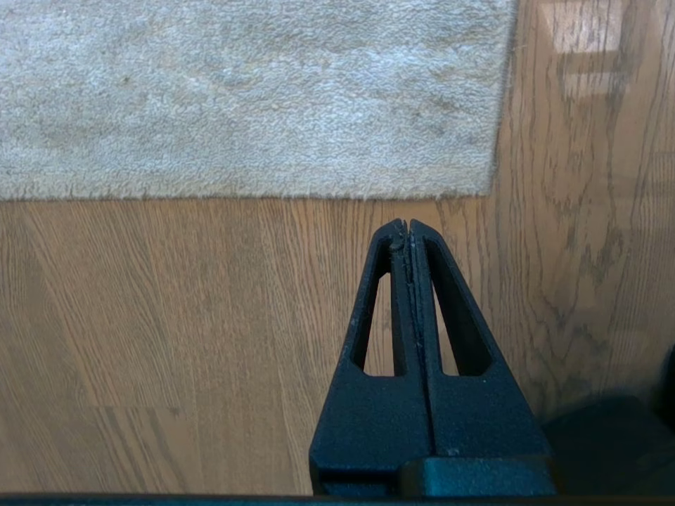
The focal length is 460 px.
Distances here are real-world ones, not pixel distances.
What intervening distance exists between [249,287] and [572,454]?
0.373m

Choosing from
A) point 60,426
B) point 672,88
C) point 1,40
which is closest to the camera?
point 672,88

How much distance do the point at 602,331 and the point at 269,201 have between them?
39.4cm

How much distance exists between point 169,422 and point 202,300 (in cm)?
20.7

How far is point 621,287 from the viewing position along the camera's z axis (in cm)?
46.6

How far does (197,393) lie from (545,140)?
0.503m

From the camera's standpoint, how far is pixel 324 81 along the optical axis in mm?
407

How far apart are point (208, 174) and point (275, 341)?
0.207m

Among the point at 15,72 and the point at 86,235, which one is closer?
the point at 15,72

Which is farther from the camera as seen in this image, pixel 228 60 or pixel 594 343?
pixel 594 343

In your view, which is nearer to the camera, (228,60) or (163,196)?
(228,60)

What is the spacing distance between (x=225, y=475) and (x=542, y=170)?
57.7cm

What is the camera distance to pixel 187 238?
0.497m

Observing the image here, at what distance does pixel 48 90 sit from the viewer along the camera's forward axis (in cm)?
44.1

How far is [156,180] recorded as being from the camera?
0.464m

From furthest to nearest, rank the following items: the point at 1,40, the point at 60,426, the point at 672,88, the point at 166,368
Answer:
the point at 60,426, the point at 166,368, the point at 1,40, the point at 672,88

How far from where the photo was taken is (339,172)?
43.0 cm

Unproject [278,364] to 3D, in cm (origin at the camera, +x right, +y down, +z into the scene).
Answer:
(-7.1, 13.6, 55.3)

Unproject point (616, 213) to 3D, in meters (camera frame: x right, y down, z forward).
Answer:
(0.279, -0.039, 0.435)

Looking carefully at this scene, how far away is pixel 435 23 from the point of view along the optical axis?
37.7cm

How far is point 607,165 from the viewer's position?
418mm

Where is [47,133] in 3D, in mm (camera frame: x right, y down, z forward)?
(-282, -116, 458)

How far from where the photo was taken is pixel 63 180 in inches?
18.82
